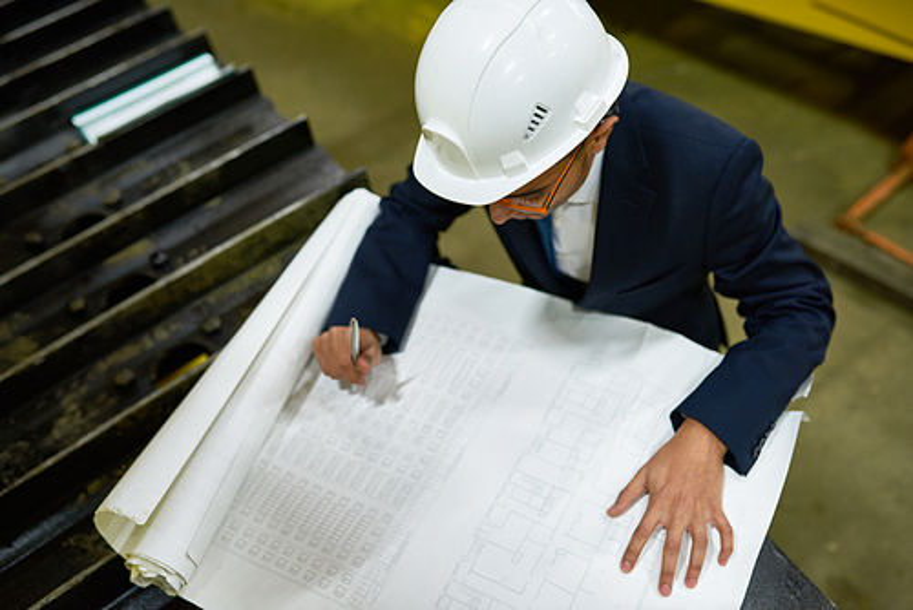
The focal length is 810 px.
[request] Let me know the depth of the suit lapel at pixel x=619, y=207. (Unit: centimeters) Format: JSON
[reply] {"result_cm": 112.5}
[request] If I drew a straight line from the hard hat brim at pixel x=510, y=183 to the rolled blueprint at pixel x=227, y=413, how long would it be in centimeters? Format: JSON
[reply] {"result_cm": 48.8}
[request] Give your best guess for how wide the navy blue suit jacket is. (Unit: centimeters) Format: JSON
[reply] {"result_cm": 43.6}
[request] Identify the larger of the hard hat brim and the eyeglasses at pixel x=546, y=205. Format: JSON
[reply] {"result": "hard hat brim"}
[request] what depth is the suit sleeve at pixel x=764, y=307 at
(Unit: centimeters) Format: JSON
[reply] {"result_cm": 112.3}
